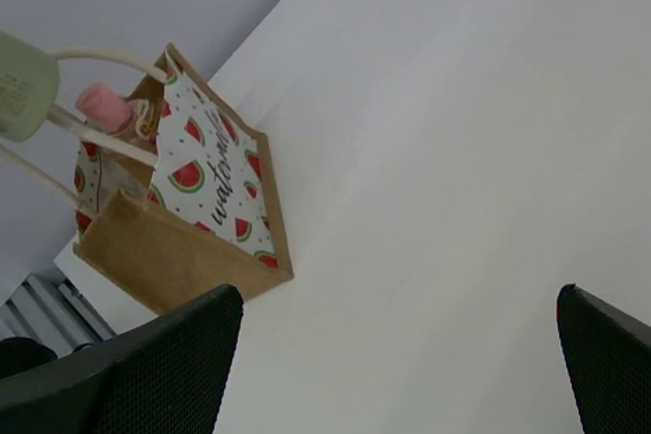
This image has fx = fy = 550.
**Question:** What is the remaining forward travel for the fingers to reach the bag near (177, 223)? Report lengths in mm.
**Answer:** 199 millimeters

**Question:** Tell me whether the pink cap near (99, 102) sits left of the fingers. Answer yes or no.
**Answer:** yes

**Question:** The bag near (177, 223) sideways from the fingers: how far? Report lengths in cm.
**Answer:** left by 18.2 centimeters

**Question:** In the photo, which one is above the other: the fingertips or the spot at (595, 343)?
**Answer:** the fingertips

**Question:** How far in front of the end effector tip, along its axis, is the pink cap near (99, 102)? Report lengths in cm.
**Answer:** 28.5 centimeters

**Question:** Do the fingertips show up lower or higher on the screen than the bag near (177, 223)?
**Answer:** lower

